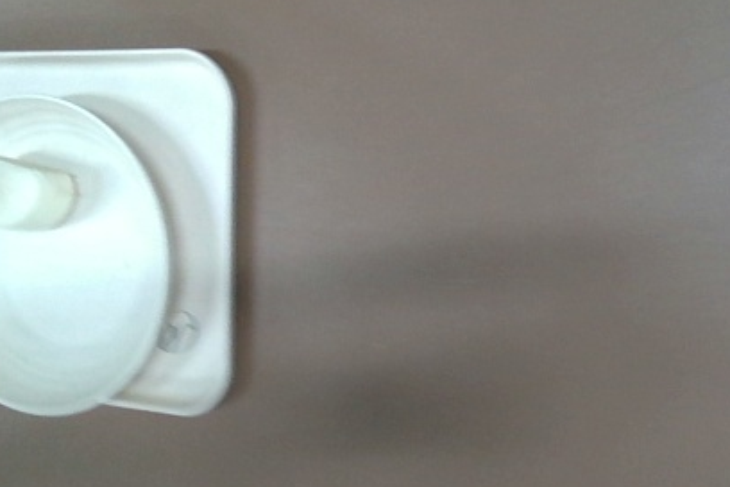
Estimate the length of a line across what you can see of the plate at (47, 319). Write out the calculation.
True size ≈ 19.8 cm
Opposite edges: (41, 97), (41, 414)
Size in the image = 414 − 97 = 317 px
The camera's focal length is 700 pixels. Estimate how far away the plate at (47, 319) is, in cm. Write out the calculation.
Distance = focal length × true size / size in the image = 700 × 19.8 / 317 = 43.7 cm
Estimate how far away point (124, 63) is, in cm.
41.9
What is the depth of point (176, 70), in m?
0.410
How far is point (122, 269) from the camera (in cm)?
43.4
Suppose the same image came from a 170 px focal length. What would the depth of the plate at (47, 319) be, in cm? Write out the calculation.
Distance = focal length × true size / size in the image = 170 × 19.8 / 317 = 10.6 cm
